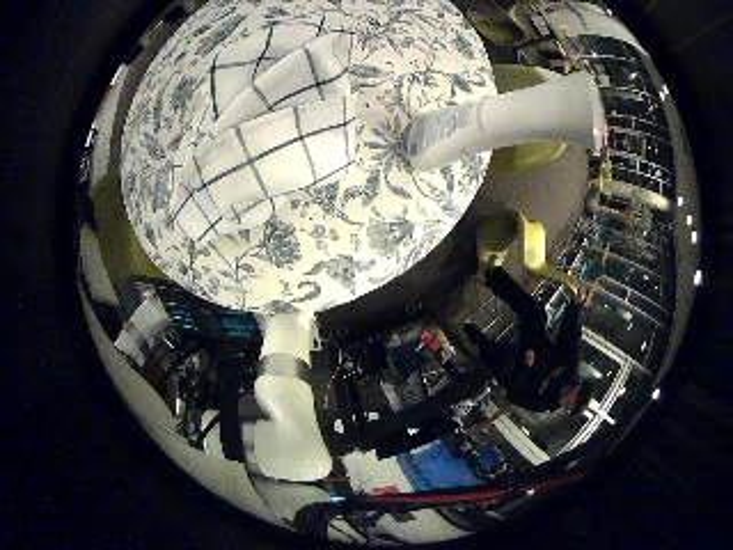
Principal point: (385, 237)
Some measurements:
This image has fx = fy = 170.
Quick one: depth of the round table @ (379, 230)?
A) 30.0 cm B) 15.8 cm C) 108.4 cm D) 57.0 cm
A) 30.0 cm
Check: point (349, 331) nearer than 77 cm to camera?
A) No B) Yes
A) No
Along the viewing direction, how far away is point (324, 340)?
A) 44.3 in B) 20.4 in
A) 44.3 in
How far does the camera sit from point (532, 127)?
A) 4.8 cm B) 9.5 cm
B) 9.5 cm
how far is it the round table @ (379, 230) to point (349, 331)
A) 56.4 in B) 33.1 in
A) 56.4 in
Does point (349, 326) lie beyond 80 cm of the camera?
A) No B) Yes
B) Yes
